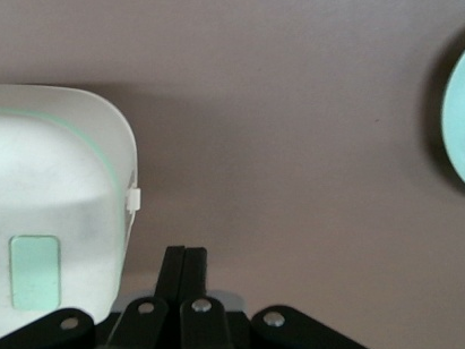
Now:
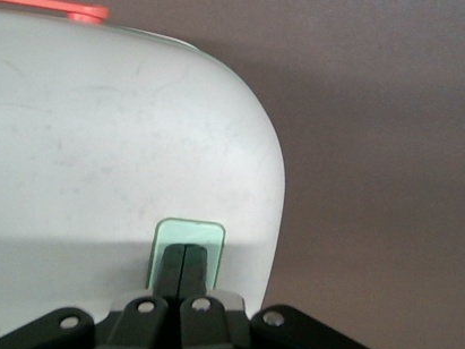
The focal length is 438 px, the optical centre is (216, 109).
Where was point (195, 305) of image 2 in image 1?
on the gripper
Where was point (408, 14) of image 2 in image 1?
[279, 38]
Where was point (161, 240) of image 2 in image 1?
[14, 251]
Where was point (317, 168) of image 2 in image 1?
[222, 175]
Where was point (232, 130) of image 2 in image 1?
[51, 172]
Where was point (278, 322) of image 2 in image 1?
on the gripper
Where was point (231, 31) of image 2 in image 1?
[130, 72]
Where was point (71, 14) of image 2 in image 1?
out of view
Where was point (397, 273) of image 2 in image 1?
[310, 257]
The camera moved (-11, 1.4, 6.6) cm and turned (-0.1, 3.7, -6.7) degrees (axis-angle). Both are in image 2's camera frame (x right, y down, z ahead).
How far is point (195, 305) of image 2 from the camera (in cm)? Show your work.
Match in image 1: it moves with the camera, so can't triangulate
Depth ≈ 11.1 cm
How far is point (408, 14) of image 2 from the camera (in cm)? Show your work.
Match in image 1: (279, 38)
Lens distortion: small
With the camera's turn undone = (279, 38) rotated by (0.1, -3.7, 6.7) degrees = (258, 44)
Parallax in x = 258 − 408 = -150 px
Pixels from centre = 258 − 216 = 42 px
Depth = (focal length × move right − pixels from centre × move ahead) ÷ parallax = (438 × (-11) − 42 × 6.6) ÷ (-150) = (-4818 − 277.2) ÷ (-150) = -5095.2 ÷ (-150) = 34.0 cm
